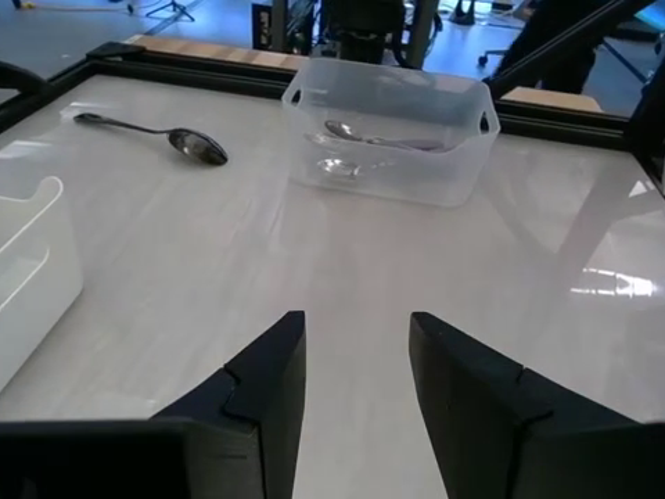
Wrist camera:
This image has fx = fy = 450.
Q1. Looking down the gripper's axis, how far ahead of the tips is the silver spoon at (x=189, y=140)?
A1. 39.3 cm

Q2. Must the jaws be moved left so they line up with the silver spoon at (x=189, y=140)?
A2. yes

